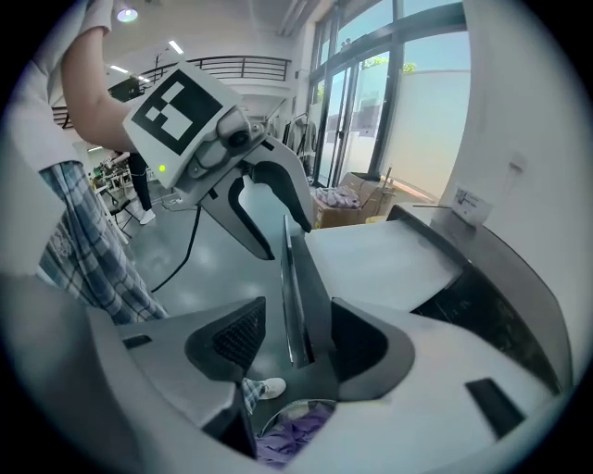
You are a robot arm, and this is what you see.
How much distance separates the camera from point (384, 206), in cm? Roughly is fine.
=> 110
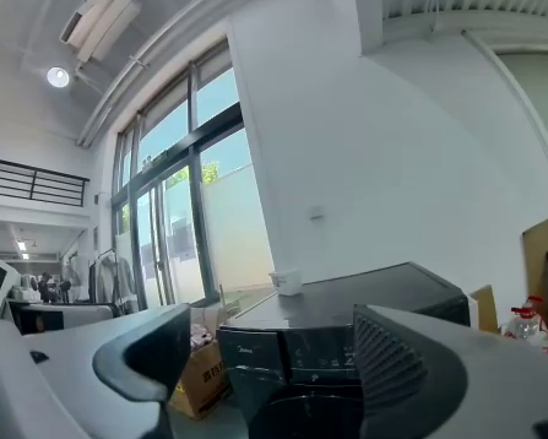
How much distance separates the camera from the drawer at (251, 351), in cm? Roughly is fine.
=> 40
